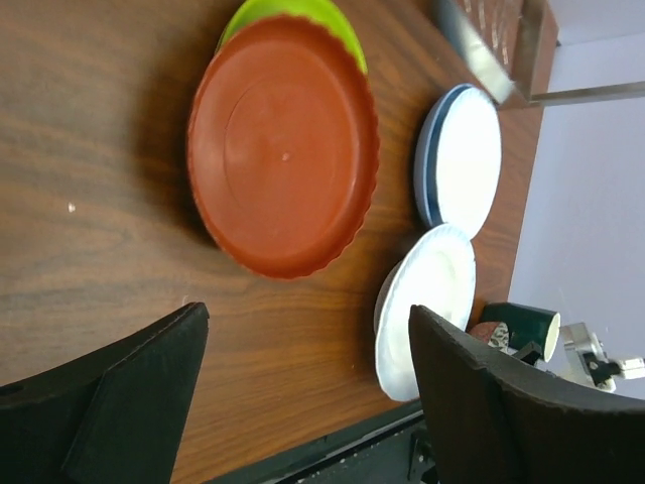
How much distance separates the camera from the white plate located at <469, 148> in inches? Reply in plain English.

19.2 inches, roughly.

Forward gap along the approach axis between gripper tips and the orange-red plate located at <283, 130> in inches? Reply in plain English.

Around 6.4 inches to go.

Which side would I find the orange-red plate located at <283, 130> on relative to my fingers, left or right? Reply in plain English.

left

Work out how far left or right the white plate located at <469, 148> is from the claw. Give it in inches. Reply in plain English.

My estimate is 7.3 inches to the right.

